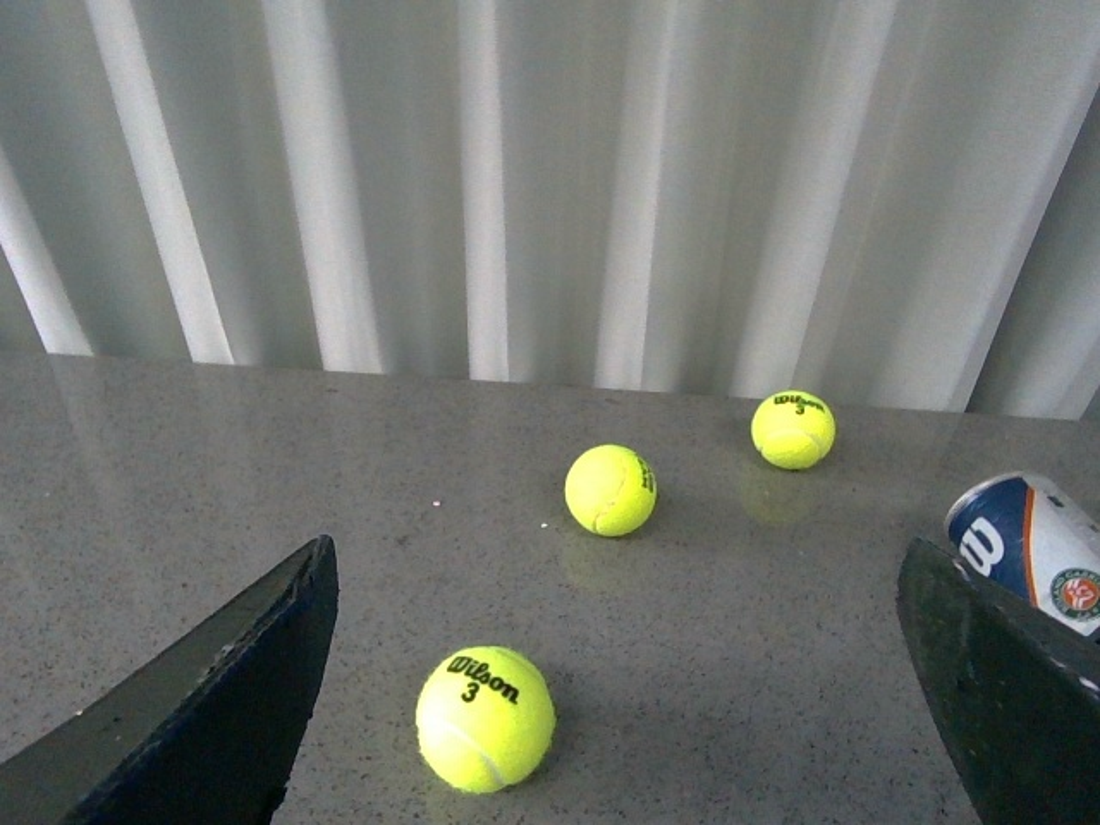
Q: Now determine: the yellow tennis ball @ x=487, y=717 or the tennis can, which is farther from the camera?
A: the tennis can
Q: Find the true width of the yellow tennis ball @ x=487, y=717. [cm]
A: approximately 6.7 cm
